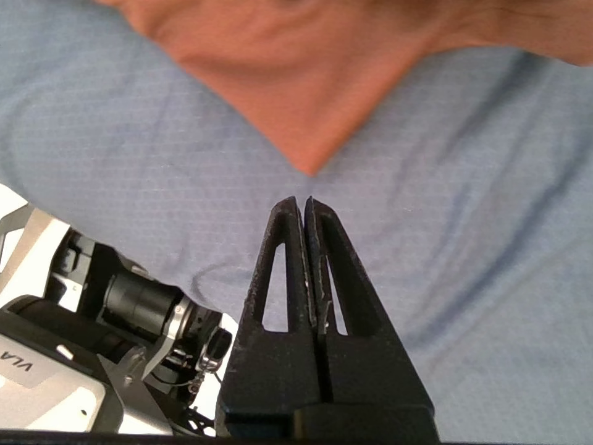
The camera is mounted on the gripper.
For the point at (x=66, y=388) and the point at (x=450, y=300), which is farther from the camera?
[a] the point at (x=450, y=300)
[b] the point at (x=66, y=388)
b
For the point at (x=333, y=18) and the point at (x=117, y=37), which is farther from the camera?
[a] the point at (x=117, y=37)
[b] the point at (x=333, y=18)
a
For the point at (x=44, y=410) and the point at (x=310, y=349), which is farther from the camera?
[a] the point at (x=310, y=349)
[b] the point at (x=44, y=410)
b
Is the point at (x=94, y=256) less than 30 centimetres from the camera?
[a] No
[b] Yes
a
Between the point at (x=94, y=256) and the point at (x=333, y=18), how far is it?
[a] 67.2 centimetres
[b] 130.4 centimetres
a
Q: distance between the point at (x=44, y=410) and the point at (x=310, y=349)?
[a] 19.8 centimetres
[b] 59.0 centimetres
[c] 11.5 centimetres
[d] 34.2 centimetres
d
